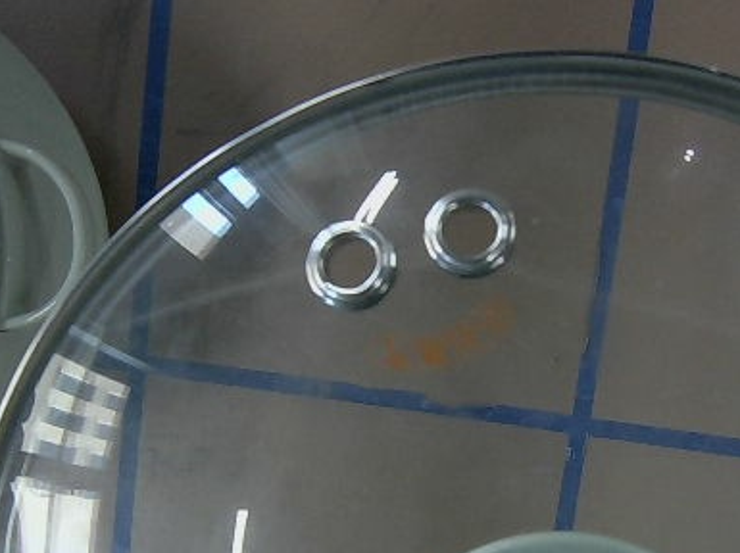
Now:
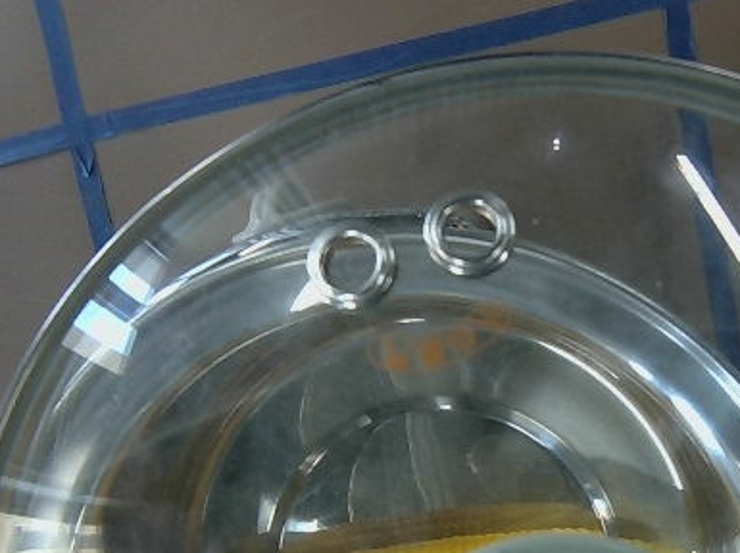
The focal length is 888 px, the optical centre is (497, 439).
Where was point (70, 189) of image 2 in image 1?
out of view
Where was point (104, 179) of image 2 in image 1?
out of view
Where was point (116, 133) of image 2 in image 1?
out of view
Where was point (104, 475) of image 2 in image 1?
out of view
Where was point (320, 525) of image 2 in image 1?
out of view
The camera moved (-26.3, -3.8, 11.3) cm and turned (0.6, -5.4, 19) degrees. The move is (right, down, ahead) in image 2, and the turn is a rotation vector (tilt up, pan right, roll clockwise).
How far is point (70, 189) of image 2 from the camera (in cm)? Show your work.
In image 1: out of view, so can't triangulate
Depth by eye: about 36.0 cm
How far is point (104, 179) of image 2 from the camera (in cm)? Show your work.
In image 1: out of view, so can't triangulate
Depth by eye: about 35.9 cm
